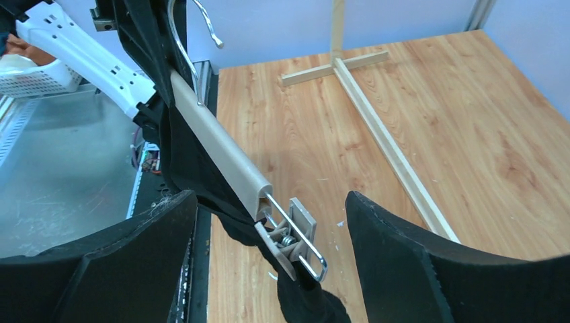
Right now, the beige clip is 3 centimeters from the gripper tips.
